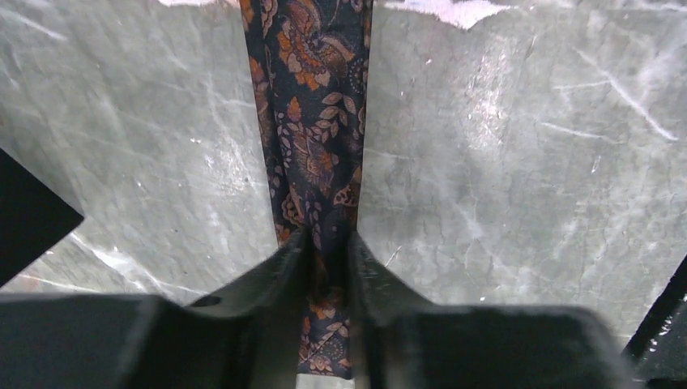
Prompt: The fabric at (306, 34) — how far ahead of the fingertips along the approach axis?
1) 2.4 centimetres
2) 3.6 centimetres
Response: 1

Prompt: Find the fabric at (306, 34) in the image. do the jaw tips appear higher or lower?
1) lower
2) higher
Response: 1

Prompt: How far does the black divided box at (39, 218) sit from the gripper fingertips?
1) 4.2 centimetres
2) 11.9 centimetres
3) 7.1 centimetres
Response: 2

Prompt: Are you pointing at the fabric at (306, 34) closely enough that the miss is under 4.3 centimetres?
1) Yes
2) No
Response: 2

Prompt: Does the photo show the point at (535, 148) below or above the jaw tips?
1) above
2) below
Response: 1

